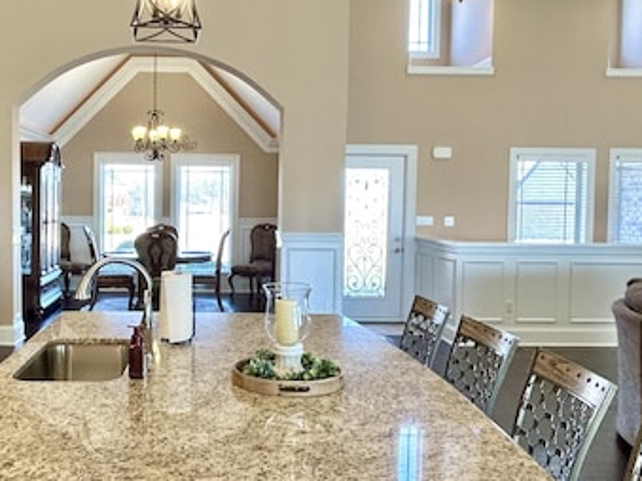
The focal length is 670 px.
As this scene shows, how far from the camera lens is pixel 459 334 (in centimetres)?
256

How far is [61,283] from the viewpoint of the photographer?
8.66 metres

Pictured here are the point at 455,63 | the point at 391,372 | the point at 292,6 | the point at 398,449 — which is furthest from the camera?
the point at 455,63

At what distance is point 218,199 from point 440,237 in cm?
386

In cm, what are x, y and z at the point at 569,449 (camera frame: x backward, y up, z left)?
(-181, -52, -61)

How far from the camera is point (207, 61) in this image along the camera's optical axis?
5923mm

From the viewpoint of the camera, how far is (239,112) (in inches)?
395

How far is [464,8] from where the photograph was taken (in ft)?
26.5

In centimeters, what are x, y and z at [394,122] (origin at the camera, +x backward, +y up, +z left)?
(-759, 131, -78)

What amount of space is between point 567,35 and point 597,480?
18.2 feet

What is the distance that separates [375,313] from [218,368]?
5.71 m

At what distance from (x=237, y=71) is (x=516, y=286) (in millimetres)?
3493

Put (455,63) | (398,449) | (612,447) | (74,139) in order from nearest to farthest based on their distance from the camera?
(398,449)
(612,447)
(455,63)
(74,139)

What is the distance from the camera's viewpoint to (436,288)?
7.28 meters

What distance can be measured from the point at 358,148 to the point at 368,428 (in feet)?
20.0

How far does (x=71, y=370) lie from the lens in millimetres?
2360

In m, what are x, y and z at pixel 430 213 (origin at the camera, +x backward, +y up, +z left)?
(-7.73, 0.31, -1.18)

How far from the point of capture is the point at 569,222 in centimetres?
807

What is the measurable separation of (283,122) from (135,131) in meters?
3.37

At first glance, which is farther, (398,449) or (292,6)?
(292,6)

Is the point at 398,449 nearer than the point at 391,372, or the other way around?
the point at 398,449

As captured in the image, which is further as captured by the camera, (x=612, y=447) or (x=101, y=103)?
(x=101, y=103)

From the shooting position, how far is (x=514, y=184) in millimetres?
7857
